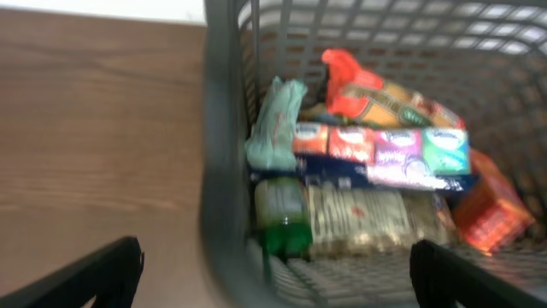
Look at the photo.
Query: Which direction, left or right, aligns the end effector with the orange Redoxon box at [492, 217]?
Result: Hmm, right.
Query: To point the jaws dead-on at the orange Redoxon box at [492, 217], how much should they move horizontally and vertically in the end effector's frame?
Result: Move 24.6 cm to the right and 12.9 cm down.
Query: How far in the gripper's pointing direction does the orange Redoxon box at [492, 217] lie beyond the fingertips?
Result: Looks like 17.8 cm.
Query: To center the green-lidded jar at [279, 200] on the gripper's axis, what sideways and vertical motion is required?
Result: To center the green-lidded jar at [279, 200] on the tool axis, the gripper moves 0.5 cm to the right and 12.6 cm down.
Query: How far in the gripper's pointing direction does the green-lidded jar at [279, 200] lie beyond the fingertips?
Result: About 20.7 cm along the axis.
